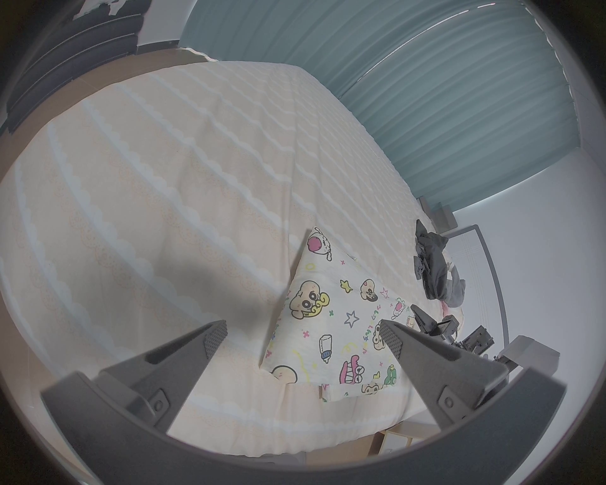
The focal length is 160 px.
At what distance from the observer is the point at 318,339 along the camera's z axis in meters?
0.17

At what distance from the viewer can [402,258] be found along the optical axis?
0.51 meters

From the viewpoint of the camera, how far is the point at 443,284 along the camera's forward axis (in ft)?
1.93

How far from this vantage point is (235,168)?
21.9cm

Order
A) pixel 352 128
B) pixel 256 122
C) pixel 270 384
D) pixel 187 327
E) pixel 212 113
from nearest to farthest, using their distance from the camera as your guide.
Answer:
pixel 187 327 < pixel 270 384 < pixel 212 113 < pixel 256 122 < pixel 352 128

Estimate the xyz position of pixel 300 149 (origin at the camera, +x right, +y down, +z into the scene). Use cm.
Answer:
(-0.4, -21.2, 34.2)

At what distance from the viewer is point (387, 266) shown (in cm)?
41.7

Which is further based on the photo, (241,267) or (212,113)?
(212,113)

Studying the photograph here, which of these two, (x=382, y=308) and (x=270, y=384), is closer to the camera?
(x=270, y=384)

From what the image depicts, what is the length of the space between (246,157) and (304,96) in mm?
538

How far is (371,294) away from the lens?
0.23 metres

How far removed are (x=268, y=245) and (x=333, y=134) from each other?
1.677ft

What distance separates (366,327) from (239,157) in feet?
1.07

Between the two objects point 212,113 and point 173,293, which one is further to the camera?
point 212,113

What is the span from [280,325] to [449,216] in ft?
6.99

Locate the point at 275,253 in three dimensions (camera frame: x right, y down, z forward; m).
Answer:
(-0.036, 0.015, 0.216)

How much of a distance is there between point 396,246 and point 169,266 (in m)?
0.59

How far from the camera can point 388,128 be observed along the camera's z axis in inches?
42.85

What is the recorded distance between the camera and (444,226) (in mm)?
1452

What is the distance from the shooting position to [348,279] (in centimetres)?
22.4

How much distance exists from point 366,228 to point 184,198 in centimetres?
39.1

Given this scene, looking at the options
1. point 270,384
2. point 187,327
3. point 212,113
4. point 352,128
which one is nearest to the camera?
point 187,327

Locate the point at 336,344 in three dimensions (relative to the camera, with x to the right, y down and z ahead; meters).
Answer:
(0.043, 0.126, 0.181)
